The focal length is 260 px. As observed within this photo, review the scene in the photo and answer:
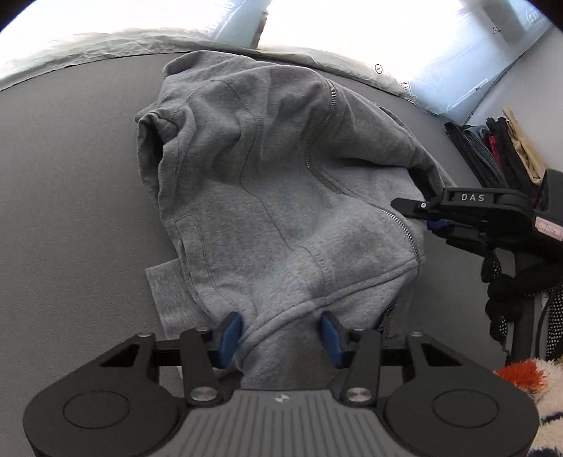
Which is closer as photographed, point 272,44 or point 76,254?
point 76,254

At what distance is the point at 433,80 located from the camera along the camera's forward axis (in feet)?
1.988

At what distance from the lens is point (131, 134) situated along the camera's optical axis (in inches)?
9.68

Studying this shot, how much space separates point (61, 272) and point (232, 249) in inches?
5.96

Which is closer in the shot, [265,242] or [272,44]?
[265,242]

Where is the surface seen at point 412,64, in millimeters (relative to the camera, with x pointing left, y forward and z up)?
(-396, 559, 571)

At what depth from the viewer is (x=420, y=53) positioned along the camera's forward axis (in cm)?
51.4

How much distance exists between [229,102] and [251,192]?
0.087 m

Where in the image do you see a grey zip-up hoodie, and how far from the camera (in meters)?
(282, 183), 0.247 meters

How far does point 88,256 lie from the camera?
0.177 m

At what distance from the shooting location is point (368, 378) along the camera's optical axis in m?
0.067

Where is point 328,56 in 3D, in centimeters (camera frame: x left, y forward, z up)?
(-11.8, 50.4, 48.8)

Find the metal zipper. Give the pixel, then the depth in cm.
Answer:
(401, 225), 19.0 cm

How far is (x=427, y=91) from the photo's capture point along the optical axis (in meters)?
0.648

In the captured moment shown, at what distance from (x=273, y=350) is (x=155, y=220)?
156mm

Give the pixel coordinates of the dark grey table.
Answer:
(70,197)

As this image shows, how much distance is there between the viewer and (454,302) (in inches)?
11.90

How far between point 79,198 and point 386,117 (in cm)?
34.4

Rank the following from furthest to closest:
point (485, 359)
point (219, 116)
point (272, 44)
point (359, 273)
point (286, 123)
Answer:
point (272, 44) > point (485, 359) > point (286, 123) > point (219, 116) > point (359, 273)

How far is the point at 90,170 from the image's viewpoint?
0.687 ft
